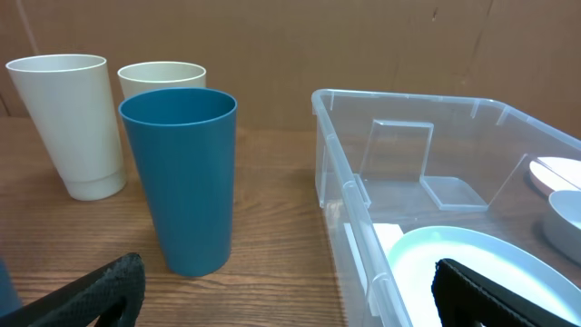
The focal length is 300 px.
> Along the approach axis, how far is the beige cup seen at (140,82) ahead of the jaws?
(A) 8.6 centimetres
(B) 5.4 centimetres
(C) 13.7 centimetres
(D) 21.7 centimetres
D
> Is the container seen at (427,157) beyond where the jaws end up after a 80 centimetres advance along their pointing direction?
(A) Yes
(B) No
B
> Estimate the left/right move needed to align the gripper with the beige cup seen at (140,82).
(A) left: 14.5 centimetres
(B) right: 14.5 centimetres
A
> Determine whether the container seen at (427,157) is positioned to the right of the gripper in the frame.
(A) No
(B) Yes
B
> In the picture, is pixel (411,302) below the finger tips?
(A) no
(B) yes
B
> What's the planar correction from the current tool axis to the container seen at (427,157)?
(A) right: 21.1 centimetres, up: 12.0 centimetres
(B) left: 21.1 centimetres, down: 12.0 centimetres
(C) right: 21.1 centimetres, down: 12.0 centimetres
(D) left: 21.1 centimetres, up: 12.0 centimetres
C
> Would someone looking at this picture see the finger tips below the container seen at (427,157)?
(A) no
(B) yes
B
